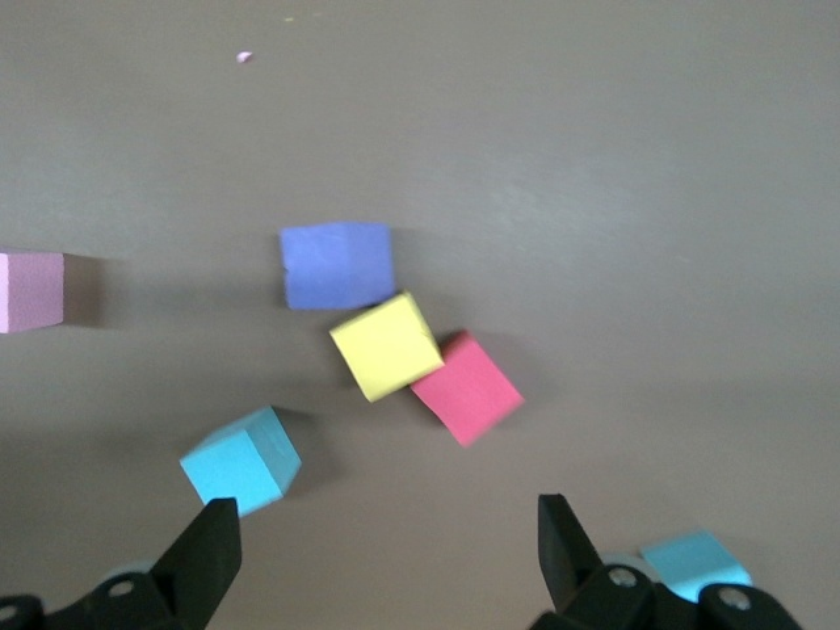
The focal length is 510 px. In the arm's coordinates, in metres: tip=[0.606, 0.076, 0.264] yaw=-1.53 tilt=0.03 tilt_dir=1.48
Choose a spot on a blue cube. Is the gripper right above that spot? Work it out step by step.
Blue cube: pixel (689, 563)
Where the gripper would land: (412, 365)
Gap right in the picture: about 0.230 m
Gap up in the picture: about -0.181 m
Picture right, in the arm's axes = (cos(yaw), sin(yaw)) = (cos(-1.53), sin(-1.53)) = (0.041, -0.999)
Picture up, in the arm's axes = (-sin(yaw), cos(yaw)) = (0.999, 0.041)
Move = gap right * picture right + gap up * picture up = 0.230 * (0.041, -0.999) + (-0.181) * (0.999, 0.041) = (-0.171, -0.237) m
Goal = tip + move = (0.606, 0.076) + (-0.171, -0.237) = (0.435, -0.161) m
Distance to move = sqrt((-0.171)^2 + (-0.237)^2) = 0.292 m
Lined up (within 0.02 m)? 0.292 >= 0.02, so no
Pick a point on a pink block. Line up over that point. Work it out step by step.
Pink block: pixel (467, 393)
Where the gripper would land: (412, 365)
Gap right in the picture: about 0.041 m
Gap up in the picture: about -0.023 m
Picture right, in the arm's axes = (cos(yaw), sin(yaw)) = (cos(-1.53), sin(-1.53)) = (0.041, -0.999)
Picture up, in the arm's axes = (-sin(yaw), cos(yaw)) = (0.999, 0.041)
Move = gap right * picture right + gap up * picture up = 0.041 * (0.041, -0.999) + (-0.023) * (0.999, 0.041) = (-0.021, -0.042) m
Goal = tip + move = (0.606, 0.076) + (-0.021, -0.042) = (0.585, 0.034) m
Distance to move = sqrt((-0.021)^2 + (-0.042)^2) = 0.047 m
Already lined up (within 0.02 m)? 0.047 >= 0.02, so no
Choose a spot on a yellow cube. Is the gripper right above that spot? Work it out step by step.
Yellow cube: pixel (386, 344)
Where the gripper would land: (412, 365)
Gap right in the picture: about -0.018 m
Gap up in the picture: about 0.017 m
Picture right, in the arm's axes = (cos(yaw), sin(yaw)) = (cos(-1.53), sin(-1.53)) = (0.041, -0.999)
Picture up, in the arm's axes = (-sin(yaw), cos(yaw)) = (0.999, 0.041)
Move = gap right * picture right + gap up * picture up = -0.018 * (0.041, -0.999) + 0.017 * (0.999, 0.041) = (0.016, 0.019) m
Goal = tip + move = (0.606, 0.076) + (0.016, 0.019) = (0.622, 0.095) m
Distance to move = sqrt(0.016^2 + 0.019^2) = 0.025 m
Lined up (within 0.02 m)? 0.025 >= 0.02, so no
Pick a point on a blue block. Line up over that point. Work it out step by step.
Blue block: pixel (246, 462)
Where the gripper would land: (412, 365)
Gap right in the picture: about -0.126 m
Gap up in the picture: about -0.071 m
Picture right, in the arm's axes = (cos(yaw), sin(yaw)) = (cos(-1.53), sin(-1.53)) = (0.041, -0.999)
Picture up, in the arm's axes = (-sin(yaw), cos(yaw)) = (0.999, 0.041)
Move = gap right * picture right + gap up * picture up = -0.126 * (0.041, -0.999) + (-0.071) * (0.999, 0.041) = (-0.076, 0.123) m
Goal = tip + move = (0.606, 0.076) + (-0.076, 0.123) = (0.530, 0.199) m
Distance to move = sqrt((-0.076)^2 + 0.123^2) = 0.145 m
Already lined up (within 0.02 m)? 0.145 >= 0.02, so no
